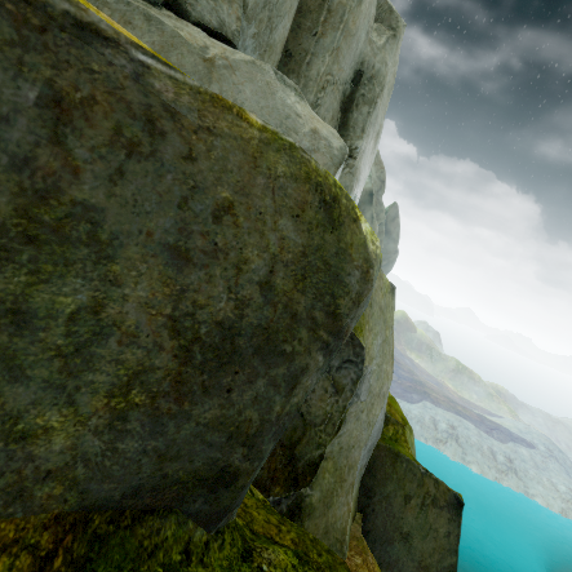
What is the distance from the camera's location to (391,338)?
38.8ft

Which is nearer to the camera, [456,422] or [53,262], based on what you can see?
[53,262]

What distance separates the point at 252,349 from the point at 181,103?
2.12 ft

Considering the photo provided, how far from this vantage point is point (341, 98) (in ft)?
40.4

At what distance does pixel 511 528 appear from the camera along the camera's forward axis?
130 feet

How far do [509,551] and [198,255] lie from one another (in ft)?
154

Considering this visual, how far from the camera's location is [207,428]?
1066 millimetres

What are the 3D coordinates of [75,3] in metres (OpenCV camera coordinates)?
(-0.43, -0.59, 0.87)

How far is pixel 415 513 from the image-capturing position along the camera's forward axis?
1149cm

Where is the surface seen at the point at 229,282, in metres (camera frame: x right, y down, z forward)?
(-0.15, -0.01, 1.10)

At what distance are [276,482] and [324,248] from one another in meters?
8.21

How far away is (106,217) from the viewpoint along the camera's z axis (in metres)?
0.94

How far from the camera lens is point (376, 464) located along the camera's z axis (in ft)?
37.7

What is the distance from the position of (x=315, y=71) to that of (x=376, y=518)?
38.6 ft

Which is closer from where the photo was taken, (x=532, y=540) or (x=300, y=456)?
(x=300, y=456)

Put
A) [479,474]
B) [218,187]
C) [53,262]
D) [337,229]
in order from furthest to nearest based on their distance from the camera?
[479,474] > [337,229] > [218,187] > [53,262]

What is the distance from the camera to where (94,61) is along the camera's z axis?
2.94 feet

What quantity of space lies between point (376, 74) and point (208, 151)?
46.9 ft

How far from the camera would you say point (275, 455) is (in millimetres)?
8743

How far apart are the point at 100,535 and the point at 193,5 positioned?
6.33 m

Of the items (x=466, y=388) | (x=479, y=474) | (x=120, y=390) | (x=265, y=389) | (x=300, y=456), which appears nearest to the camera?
(x=120, y=390)

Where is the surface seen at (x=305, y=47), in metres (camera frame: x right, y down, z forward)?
(0.50, -5.89, 10.09)

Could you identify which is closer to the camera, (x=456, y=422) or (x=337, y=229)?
(x=337, y=229)
